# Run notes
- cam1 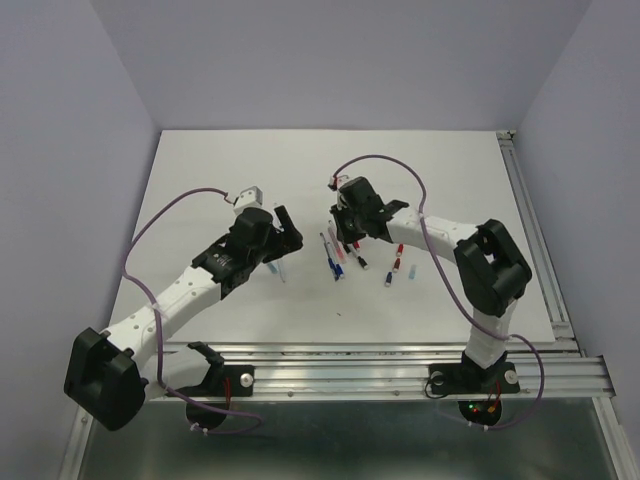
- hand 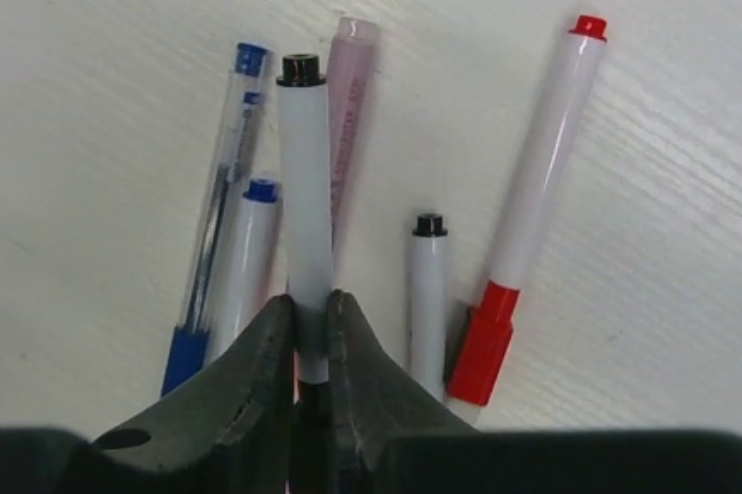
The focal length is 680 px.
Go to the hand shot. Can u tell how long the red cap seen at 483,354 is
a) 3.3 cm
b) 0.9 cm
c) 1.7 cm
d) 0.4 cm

a

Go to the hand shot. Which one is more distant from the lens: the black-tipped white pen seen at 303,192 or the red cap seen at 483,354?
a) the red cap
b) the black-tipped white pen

a

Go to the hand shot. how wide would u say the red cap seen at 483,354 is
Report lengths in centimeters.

1.2 cm.

